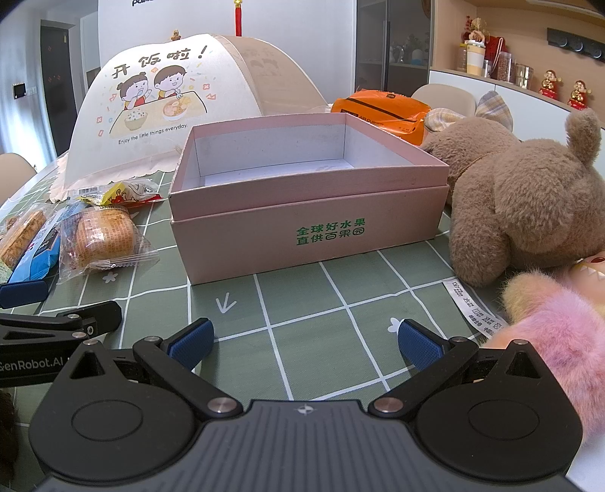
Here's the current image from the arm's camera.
With the spot at (230, 282) set to zero depth, the spot at (312, 104) sits at 0.430 meters.
The distance between the lens and the spot at (363, 158) is 0.306 meters.
Measured point to point, the spot at (363, 158) and the spot at (230, 282) are 0.214 meters apart.
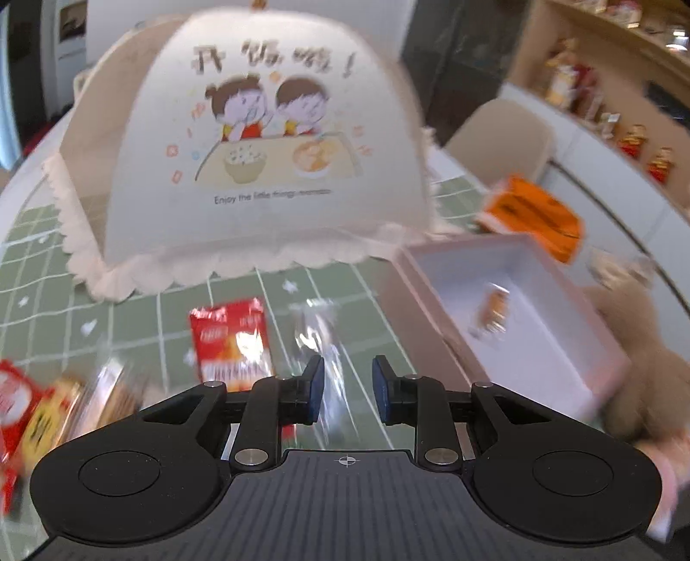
The distance between the lens and the spot at (185, 449) is 0.058 meters.
Measured point to point, the spot at (185, 449) and the spot at (229, 167) are 0.271 meters apart.
